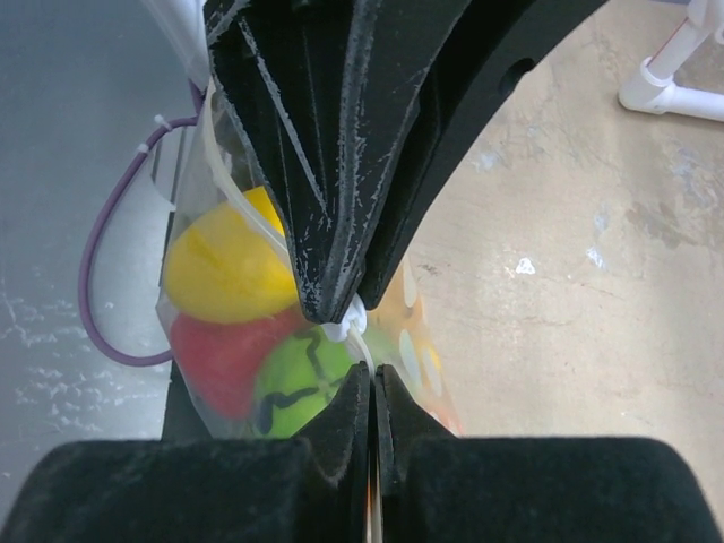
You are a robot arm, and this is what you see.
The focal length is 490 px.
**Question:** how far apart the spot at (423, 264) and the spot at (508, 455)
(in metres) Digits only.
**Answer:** 0.399

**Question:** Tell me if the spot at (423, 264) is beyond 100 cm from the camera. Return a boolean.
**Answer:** false

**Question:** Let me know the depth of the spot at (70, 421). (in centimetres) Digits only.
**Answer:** 36.2

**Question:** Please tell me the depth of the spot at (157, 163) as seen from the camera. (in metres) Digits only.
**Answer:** 0.428

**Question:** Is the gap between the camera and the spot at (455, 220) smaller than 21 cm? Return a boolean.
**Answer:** false

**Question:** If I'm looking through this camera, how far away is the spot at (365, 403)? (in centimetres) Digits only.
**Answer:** 10.0

